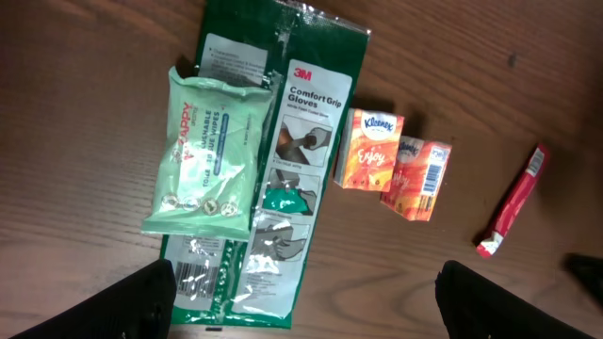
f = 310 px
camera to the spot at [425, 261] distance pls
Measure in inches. 14.4 in
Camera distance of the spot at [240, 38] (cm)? 24.6 cm
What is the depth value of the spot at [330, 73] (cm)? 26.9 cm
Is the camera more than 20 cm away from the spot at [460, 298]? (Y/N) N
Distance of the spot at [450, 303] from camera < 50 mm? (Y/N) N
